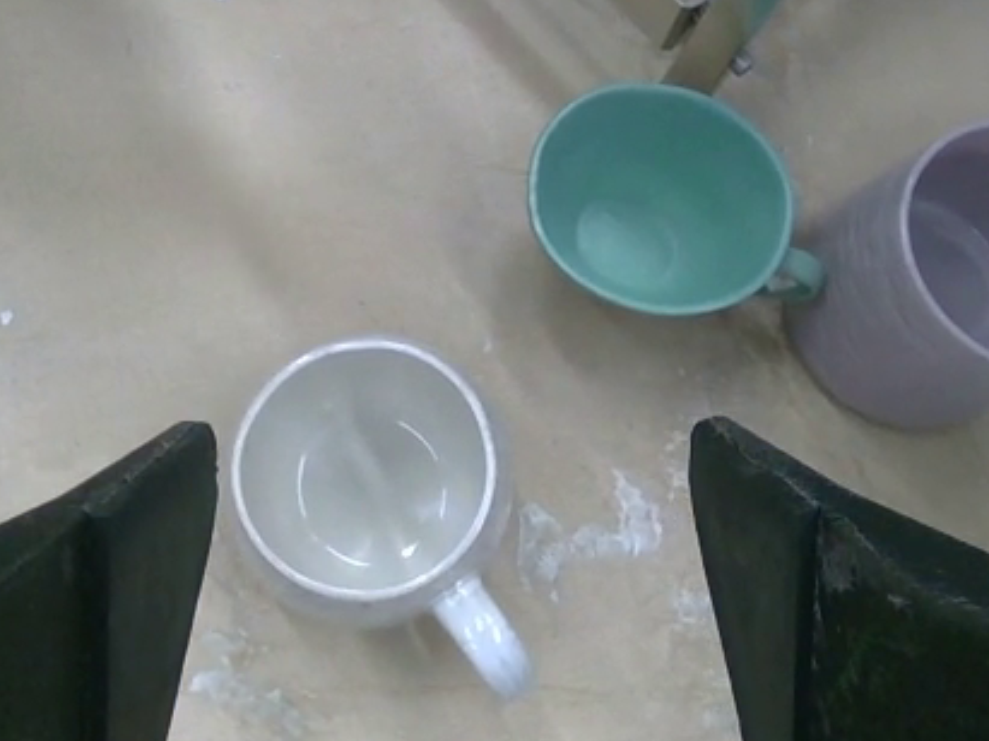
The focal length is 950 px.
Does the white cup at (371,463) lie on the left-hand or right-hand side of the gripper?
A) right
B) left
B)
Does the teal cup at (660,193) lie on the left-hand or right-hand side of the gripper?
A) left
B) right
B)
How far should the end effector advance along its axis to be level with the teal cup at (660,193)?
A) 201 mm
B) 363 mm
A)
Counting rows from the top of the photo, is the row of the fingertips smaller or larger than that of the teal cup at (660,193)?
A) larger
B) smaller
A)
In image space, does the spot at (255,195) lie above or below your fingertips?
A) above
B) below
A)
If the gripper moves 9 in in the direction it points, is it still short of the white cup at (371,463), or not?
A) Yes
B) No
B)
